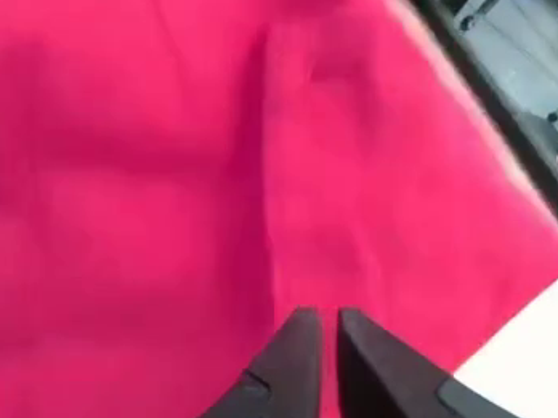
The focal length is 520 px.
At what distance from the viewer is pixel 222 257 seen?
19.5cm

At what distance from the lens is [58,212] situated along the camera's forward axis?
175mm

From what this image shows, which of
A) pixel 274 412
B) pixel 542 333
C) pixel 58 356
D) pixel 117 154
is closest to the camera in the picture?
pixel 274 412

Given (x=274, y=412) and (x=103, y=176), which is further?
(x=103, y=176)

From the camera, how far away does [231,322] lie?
0.595ft

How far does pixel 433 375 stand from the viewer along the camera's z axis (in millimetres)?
73

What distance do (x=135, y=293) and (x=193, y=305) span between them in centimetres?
2.0

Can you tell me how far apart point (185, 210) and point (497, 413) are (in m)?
0.154

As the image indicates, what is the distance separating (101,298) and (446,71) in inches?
15.89

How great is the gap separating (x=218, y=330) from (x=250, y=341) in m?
0.012

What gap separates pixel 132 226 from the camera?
18.6 centimetres

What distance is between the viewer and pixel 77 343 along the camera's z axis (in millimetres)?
152

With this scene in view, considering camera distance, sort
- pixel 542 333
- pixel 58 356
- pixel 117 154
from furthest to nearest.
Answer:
1. pixel 542 333
2. pixel 117 154
3. pixel 58 356

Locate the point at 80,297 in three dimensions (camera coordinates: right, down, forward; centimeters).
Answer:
(-6.2, 2.8, 16.1)

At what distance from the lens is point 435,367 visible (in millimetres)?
76

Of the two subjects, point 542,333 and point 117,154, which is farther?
point 542,333

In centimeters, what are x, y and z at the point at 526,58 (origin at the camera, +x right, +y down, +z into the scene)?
(167.8, -101.8, 357.4)

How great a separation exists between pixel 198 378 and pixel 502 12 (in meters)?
4.380

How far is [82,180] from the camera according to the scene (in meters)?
0.188

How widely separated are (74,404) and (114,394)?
11 mm

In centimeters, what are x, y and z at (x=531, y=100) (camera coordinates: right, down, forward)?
(154.7, -66.5, 322.2)

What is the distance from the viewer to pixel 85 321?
157mm
